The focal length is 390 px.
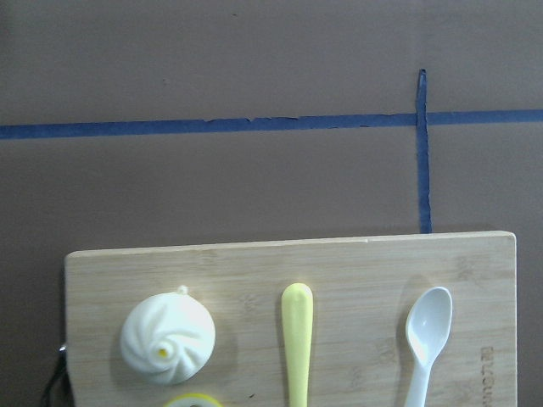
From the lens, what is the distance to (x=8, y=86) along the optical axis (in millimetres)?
274

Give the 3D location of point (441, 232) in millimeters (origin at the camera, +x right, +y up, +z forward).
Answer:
(134, -21, 313)

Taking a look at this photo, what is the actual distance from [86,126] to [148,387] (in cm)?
18.7

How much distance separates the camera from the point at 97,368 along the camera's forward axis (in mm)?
267

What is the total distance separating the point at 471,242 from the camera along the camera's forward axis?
0.299 m

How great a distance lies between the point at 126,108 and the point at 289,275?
6.60 inches

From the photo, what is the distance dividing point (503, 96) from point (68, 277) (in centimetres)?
35.5

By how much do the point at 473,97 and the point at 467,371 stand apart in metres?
0.214

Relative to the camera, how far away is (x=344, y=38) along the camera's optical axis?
302 millimetres

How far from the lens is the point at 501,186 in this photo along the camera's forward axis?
0.318 metres

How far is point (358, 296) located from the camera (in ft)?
0.949

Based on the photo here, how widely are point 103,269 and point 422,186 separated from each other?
24.3cm

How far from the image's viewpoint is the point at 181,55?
0.288 metres

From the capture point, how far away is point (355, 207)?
0.997 ft

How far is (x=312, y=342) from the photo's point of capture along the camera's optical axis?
0.285m

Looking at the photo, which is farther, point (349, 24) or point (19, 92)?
point (349, 24)

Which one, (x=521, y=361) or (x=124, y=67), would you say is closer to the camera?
(x=124, y=67)

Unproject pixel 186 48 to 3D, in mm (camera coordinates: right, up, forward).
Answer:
(-63, 115, 288)

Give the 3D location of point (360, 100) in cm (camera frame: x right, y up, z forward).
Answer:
(6.8, 8.1, 30.4)

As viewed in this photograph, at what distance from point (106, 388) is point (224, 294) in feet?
0.332

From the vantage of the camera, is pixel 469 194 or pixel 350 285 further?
pixel 469 194
